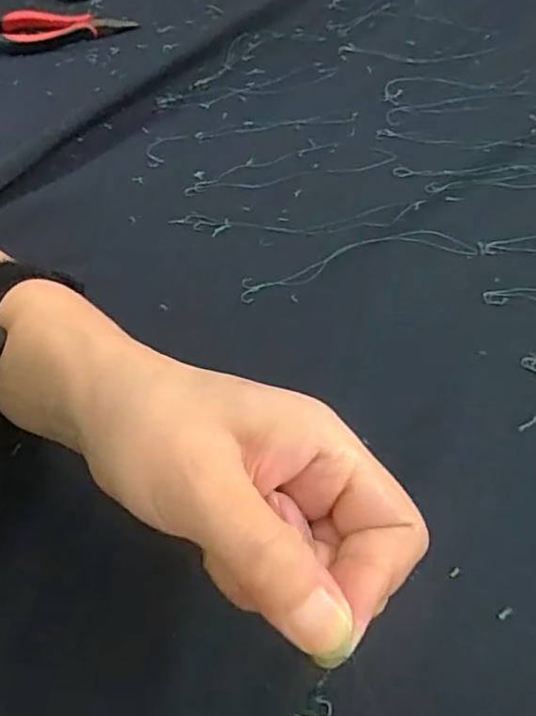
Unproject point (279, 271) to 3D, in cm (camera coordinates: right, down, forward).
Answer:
(0.7, -5.4, 35.4)

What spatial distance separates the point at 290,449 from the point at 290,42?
1.420 feet

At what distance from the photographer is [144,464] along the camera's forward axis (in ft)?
0.59

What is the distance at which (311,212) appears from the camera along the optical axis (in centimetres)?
38.2

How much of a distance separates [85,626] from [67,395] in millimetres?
109

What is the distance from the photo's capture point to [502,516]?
28.0cm

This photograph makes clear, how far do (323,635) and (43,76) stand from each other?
46.7cm

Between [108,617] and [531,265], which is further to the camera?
[531,265]

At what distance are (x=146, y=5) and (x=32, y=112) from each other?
18.7cm

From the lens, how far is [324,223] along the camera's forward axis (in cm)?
37.7

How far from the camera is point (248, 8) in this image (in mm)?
519

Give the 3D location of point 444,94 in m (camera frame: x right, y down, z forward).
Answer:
(0.141, -0.213, 0.460)

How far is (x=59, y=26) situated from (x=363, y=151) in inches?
11.41

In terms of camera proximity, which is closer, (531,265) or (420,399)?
(420,399)

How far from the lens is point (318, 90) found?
0.45 m

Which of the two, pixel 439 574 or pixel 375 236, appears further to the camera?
pixel 375 236

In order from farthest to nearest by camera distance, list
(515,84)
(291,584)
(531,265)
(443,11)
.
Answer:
(443,11) → (515,84) → (531,265) → (291,584)

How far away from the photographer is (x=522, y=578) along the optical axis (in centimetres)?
26.5

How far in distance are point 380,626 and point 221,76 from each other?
1.335 feet

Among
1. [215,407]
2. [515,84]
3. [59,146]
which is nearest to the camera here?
[215,407]

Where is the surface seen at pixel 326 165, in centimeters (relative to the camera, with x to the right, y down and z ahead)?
(4.1, -13.9, 41.2)

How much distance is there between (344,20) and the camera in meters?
0.52

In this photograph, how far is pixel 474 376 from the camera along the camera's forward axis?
318 millimetres
